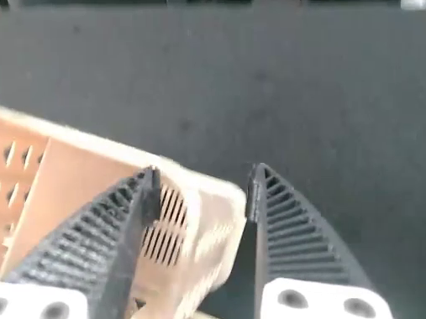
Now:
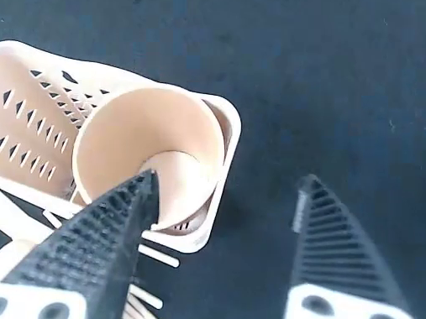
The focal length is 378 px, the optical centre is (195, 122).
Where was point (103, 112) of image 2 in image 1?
moved
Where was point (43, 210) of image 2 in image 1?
hidden
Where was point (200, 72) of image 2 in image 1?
[232, 108]
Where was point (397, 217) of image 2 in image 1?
out of view
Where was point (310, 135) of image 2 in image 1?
[371, 173]
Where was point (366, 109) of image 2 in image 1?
out of view
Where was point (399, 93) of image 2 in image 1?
out of view
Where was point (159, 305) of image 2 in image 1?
out of view
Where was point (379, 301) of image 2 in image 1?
on the gripper
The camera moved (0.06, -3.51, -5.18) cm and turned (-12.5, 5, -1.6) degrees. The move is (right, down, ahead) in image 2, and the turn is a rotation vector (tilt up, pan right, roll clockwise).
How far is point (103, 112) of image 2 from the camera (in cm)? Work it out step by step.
In image 1: it moved, so can't triangulate
Estimated depth ≈ 19.2 cm
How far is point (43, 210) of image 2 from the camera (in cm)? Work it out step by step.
In image 1: hidden, so can't triangulate
Estimated depth ≈ 34.2 cm
